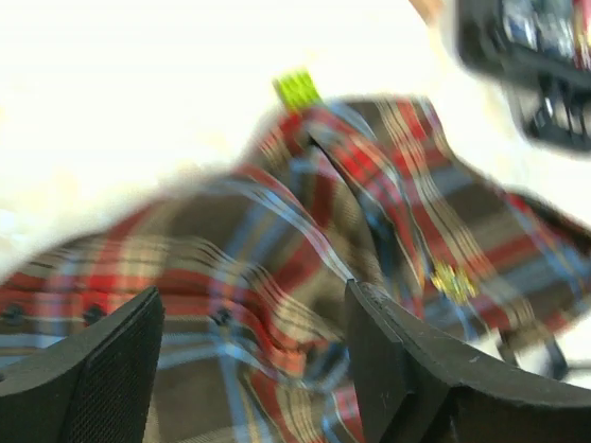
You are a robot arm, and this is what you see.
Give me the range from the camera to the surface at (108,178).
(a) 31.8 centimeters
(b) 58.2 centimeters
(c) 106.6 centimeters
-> (a) 31.8 centimeters
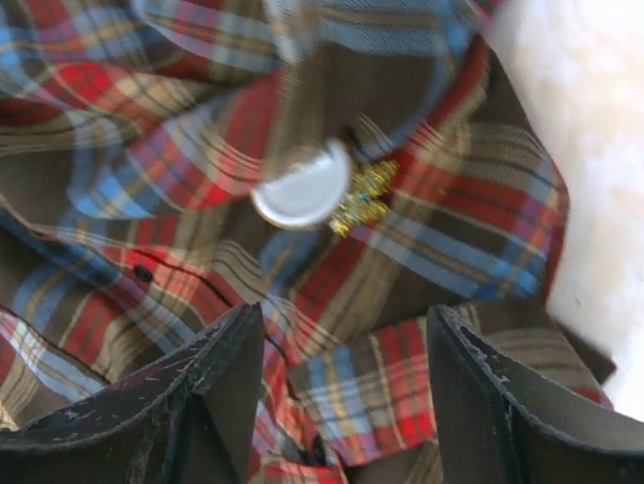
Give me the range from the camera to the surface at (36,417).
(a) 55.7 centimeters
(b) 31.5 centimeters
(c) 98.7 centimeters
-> (b) 31.5 centimeters
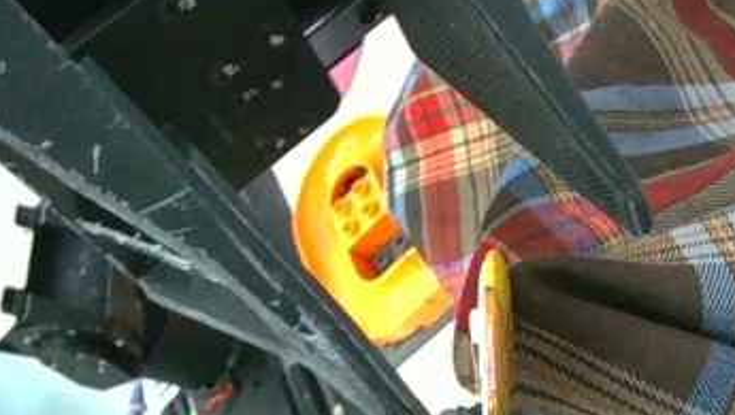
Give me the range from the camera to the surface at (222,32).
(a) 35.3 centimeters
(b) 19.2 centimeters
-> (b) 19.2 centimeters
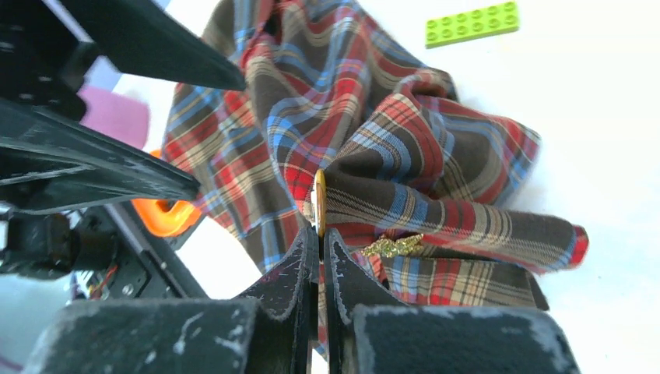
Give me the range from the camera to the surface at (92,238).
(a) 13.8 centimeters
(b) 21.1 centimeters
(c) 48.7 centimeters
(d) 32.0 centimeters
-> (c) 48.7 centimeters
